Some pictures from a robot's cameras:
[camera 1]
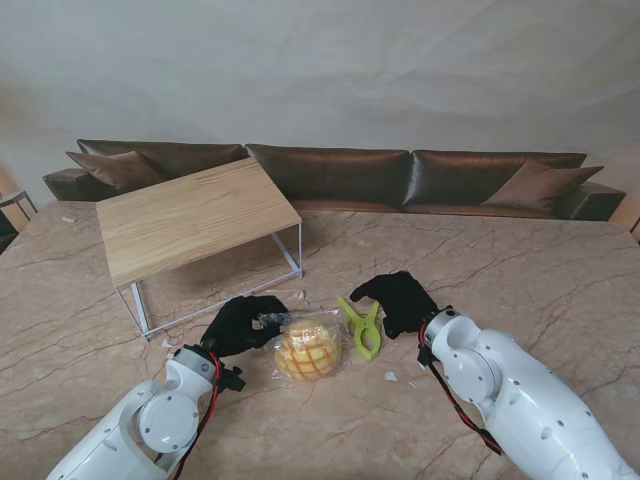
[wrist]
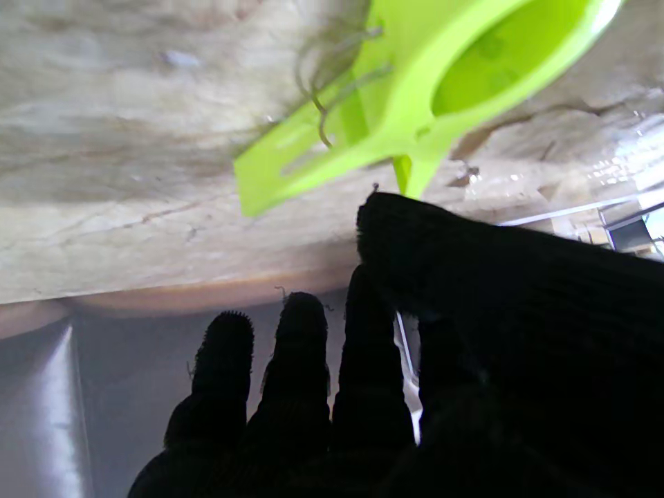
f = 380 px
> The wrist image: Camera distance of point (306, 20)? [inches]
4.3
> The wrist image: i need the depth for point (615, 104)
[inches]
8.0
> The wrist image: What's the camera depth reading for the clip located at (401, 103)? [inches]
4.5
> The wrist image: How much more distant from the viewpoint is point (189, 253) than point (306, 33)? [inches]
8.5
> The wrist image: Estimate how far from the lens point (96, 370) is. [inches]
14.7
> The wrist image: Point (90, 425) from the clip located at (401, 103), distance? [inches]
15.7
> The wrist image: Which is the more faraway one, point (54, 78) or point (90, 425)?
point (90, 425)
